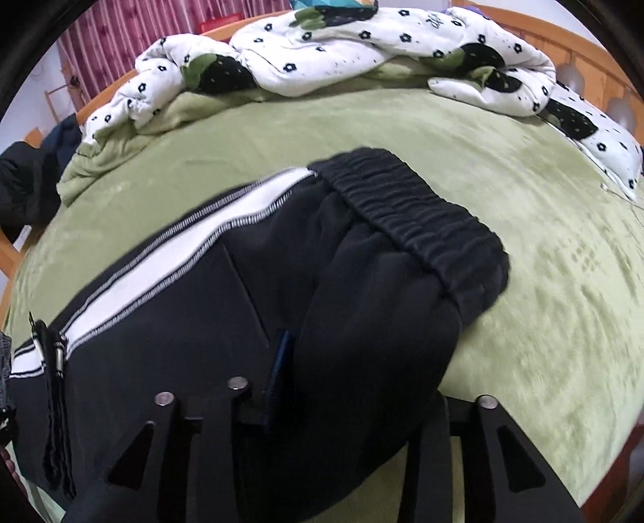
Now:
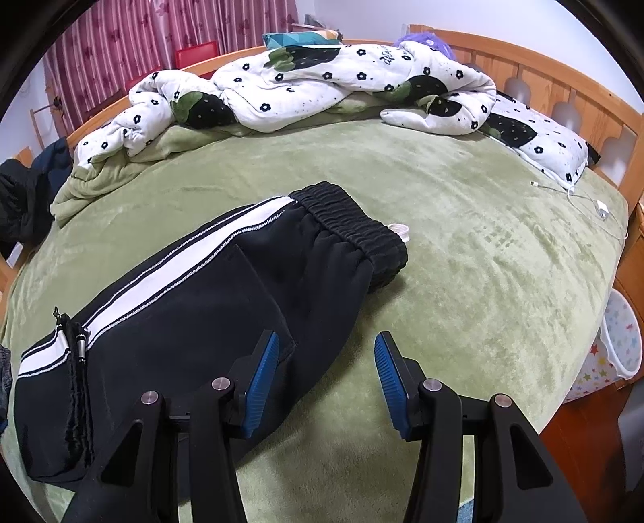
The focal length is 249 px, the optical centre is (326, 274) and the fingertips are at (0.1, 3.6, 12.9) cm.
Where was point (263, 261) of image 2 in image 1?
[257, 276]
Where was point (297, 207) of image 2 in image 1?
[314, 183]
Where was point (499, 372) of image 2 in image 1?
[568, 457]
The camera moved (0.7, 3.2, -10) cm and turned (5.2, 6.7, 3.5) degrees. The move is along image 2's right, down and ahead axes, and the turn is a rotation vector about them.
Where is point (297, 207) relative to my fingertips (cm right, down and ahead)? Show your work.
In image 1: (314, 183)
Lens distortion: too large to triangulate
Estimated depth ≈ 24.2 cm
Right of the camera ≈ -2.9 cm
Down from the camera ≈ -6.7 cm
Offset = (right, down, depth) − fingertips = (-2.9, -6.7, 24.2) − (0.1, 3.6, 12.9) = (-3.0, -10.3, 11.3) cm
Would closing now pinch that exact spot? no
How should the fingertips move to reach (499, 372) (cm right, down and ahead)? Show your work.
In image 1: (568, 457)
Lens distortion: too large to triangulate
Estimated depth ≈ 17.5 cm
Right of the camera ≈ 15.9 cm
Down from the camera ≈ 9.1 cm
Offset = (right, down, depth) − fingertips = (15.9, 9.1, 17.5) − (0.1, 3.6, 12.9) = (15.8, 5.5, 4.6) cm
Would closing now pinch that exact spot? no
